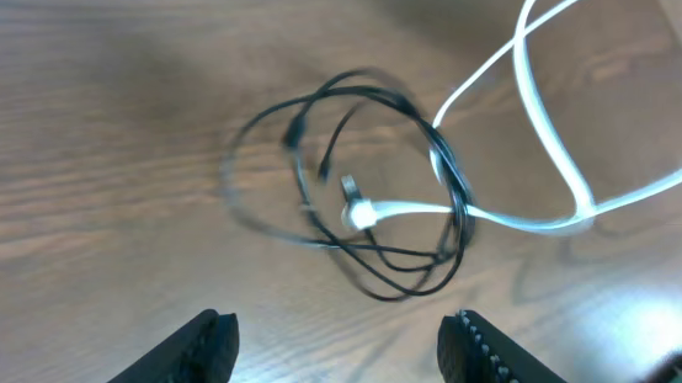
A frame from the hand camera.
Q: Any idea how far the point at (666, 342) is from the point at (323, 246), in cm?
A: Approximately 48.8 cm.
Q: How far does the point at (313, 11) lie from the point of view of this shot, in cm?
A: Approximately 45.4 cm.
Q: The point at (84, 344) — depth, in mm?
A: Approximately 307 mm.
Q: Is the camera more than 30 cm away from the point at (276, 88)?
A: Yep.
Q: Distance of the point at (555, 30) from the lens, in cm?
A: Approximately 59.9 cm.
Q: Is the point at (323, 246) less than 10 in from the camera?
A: Nope.
